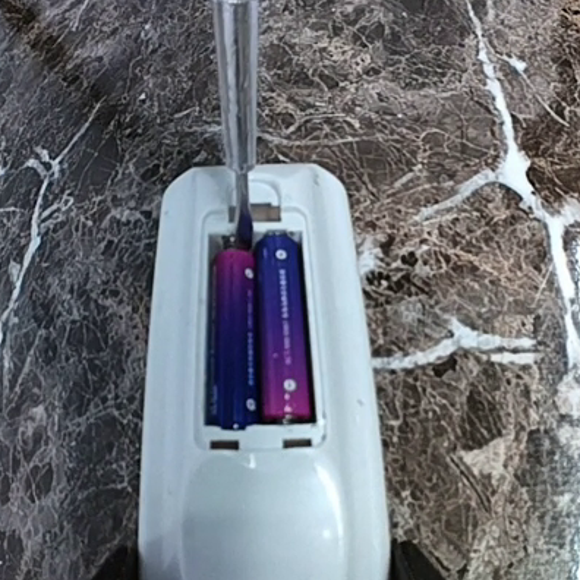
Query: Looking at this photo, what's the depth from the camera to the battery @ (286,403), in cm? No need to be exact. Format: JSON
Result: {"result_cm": 10}
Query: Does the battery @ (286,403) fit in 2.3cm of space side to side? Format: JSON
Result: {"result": true}
